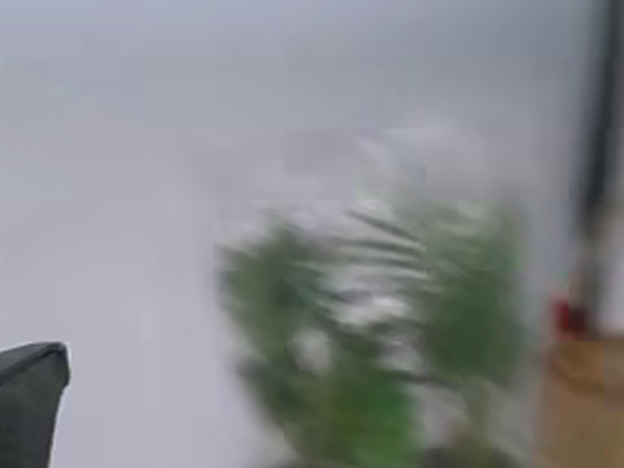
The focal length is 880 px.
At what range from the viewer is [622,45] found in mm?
786

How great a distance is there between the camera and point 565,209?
0.77 metres

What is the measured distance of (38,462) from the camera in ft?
0.30

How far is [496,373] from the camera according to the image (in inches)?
24.61

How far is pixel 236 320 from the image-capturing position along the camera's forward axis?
0.58 metres

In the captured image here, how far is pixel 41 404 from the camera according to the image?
9.4cm

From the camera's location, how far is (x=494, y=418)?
64.3cm

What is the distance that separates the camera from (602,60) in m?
0.78

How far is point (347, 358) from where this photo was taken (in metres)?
0.60
